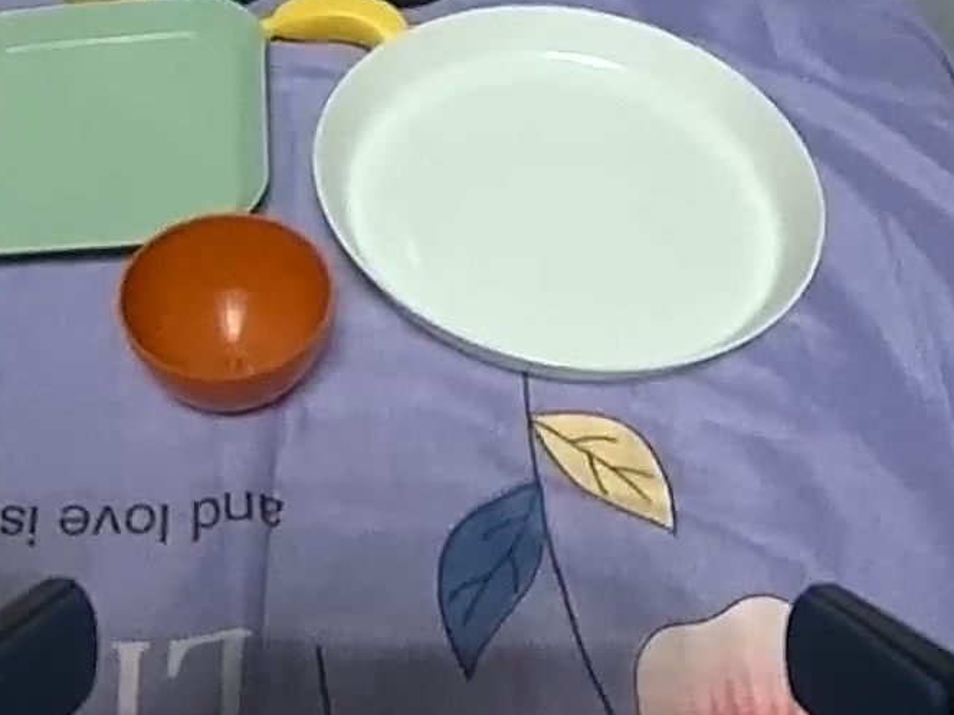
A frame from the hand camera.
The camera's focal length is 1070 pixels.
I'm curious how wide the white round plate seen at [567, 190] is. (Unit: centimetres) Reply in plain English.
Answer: The true width of the white round plate seen at [567, 190] is 19.1cm.
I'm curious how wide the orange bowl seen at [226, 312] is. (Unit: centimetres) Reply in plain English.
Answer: Edge to edge, the orange bowl seen at [226, 312] spans 6.6cm.
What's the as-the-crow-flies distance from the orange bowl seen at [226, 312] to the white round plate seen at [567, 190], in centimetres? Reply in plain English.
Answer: A straight line from the orange bowl seen at [226, 312] to the white round plate seen at [567, 190] would be 14.0cm long.
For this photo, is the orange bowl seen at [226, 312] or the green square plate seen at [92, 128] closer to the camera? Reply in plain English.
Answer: Of the orange bowl seen at [226, 312] and the green square plate seen at [92, 128], the one in front from the camera's view is the orange bowl.
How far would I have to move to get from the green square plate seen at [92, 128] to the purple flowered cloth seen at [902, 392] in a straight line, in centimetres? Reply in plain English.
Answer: A string stretched from the green square plate seen at [92, 128] to the purple flowered cloth seen at [902, 392] would measure 32.0cm.
